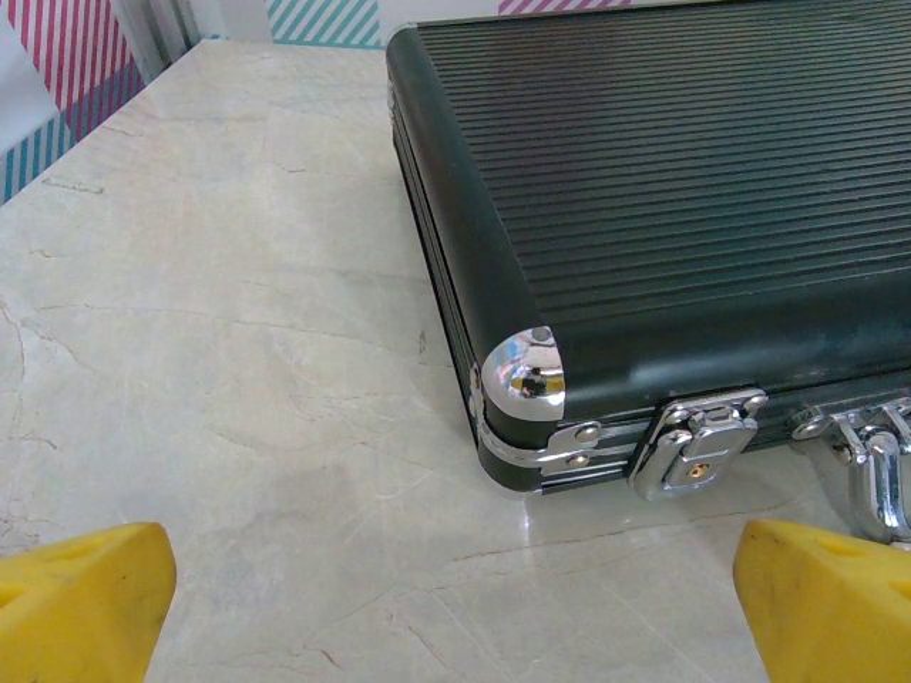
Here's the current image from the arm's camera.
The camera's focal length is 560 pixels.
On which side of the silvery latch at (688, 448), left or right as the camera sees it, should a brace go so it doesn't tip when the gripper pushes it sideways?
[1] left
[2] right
2
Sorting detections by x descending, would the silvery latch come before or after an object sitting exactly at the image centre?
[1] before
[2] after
1
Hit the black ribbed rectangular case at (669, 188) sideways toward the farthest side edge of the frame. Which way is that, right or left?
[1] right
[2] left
2
